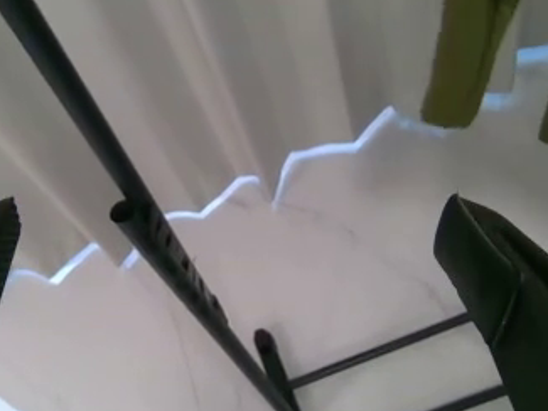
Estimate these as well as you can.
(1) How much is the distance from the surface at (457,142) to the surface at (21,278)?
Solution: 1.13 m.
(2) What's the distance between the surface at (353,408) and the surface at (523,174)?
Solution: 0.61 m.
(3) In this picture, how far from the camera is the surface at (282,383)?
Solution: 1.07 m.
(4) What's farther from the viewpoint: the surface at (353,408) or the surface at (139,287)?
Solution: The surface at (139,287).
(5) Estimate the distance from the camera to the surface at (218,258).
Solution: 1.29 m.
